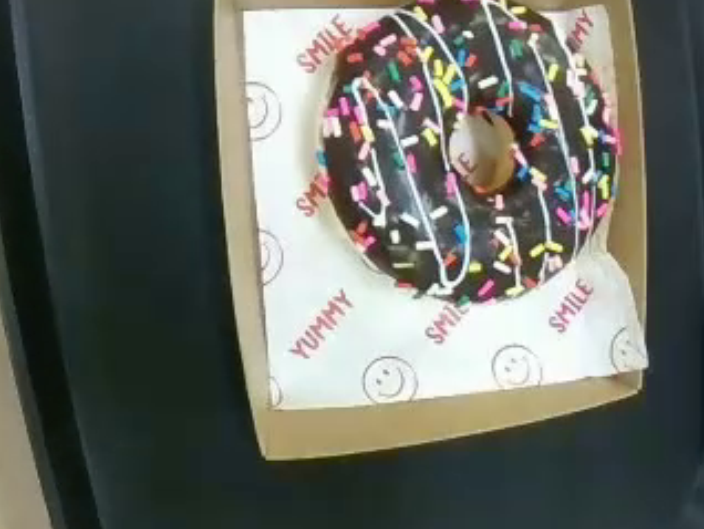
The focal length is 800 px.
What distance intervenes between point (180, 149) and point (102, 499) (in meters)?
0.118

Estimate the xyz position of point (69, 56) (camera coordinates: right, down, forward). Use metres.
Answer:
(-0.087, -0.066, 0.233)

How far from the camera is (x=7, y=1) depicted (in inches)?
8.91

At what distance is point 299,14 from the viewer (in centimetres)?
24.0

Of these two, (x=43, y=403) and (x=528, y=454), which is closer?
(x=43, y=403)

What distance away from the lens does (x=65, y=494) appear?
0.781 ft

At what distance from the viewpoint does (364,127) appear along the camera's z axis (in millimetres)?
217

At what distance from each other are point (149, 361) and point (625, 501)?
7.66 inches

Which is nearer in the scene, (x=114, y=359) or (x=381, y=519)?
(x=114, y=359)

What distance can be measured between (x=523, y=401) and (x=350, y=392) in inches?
2.31

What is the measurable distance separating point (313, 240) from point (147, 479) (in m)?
0.097

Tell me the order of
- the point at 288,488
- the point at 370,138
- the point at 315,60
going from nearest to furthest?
the point at 370,138, the point at 315,60, the point at 288,488

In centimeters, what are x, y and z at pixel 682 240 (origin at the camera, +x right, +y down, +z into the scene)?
(12.9, -1.1, 29.5)

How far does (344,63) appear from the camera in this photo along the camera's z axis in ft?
0.733

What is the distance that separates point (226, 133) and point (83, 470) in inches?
4.65

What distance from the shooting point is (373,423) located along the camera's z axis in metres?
0.256

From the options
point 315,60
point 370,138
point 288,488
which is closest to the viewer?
point 370,138

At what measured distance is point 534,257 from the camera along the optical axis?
0.231 metres

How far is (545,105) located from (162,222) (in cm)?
12.2

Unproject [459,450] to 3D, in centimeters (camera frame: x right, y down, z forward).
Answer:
(3.9, 6.7, 28.0)

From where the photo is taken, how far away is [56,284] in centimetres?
24.0

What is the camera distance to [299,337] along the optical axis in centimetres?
25.3

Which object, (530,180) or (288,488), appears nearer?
(530,180)
